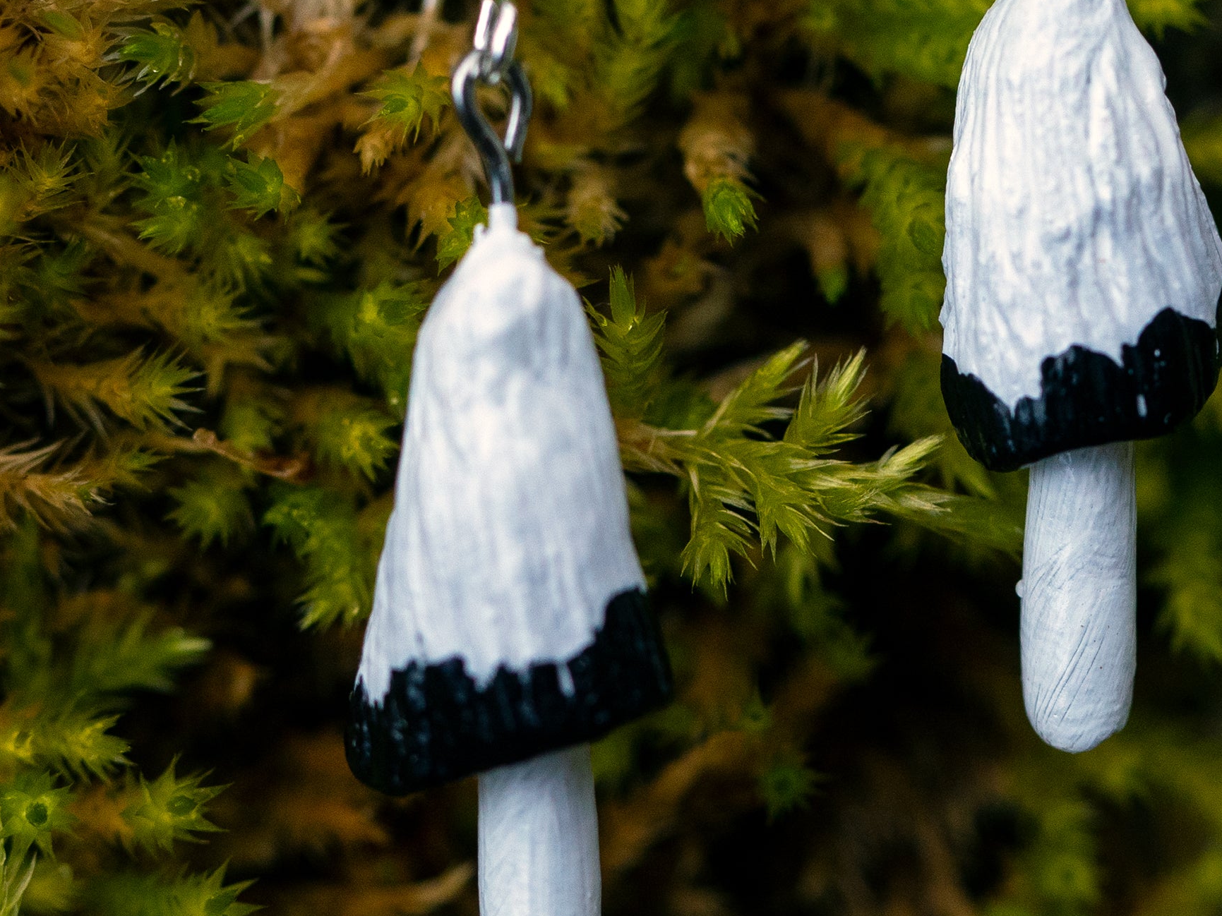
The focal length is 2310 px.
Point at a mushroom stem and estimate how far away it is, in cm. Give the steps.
Pixel: (1080, 594)
Edge pixels: (1073, 747), (1088, 445)
Size in the image = √((1088 - 1073)² + (747 - 445)²) = 302 px
Physical size ≈ 1.4 cm
Distance from the camera = focal length · physical size / size in the image = 2310 · 1.4 / 302 = 10.7 cm
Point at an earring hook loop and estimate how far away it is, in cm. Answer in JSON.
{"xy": [498, 3], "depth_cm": 10.0}
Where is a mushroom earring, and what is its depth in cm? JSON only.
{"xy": [505, 557], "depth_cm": 9.3}
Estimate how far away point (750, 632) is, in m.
0.12
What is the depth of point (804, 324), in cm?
12.6
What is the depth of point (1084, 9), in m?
0.10
